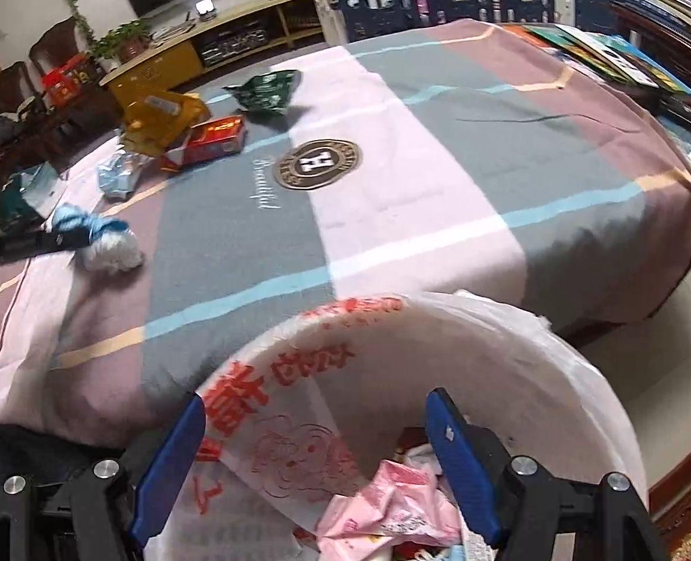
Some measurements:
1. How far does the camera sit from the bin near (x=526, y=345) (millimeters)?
179 mm
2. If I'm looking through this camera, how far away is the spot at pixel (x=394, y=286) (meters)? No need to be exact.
0.23 m
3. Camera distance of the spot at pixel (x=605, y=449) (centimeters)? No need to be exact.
13 cm
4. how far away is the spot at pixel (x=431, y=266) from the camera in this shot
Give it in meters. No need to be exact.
0.23 m
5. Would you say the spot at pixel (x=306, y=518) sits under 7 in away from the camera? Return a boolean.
False
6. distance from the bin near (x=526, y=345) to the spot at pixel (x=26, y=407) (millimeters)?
403 mm
